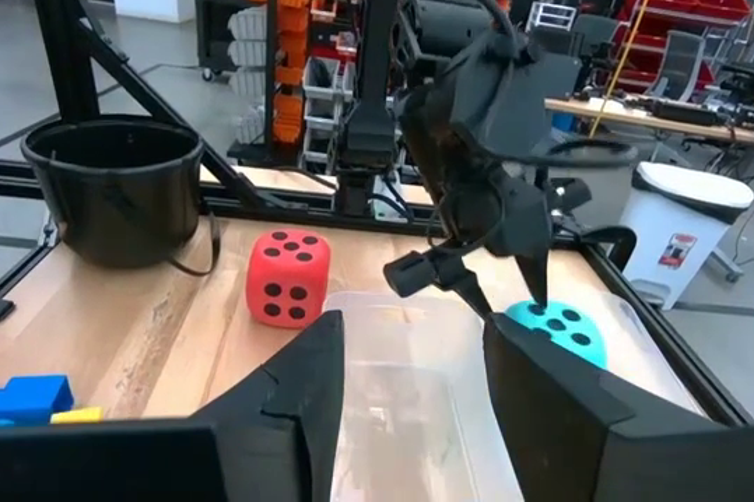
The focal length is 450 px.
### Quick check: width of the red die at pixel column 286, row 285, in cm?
7.6 centimetres.

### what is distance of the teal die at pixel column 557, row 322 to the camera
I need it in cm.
41.1 centimetres.

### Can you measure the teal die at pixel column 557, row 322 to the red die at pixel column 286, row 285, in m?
0.258 metres.

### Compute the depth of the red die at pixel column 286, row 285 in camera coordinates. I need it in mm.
442 millimetres.

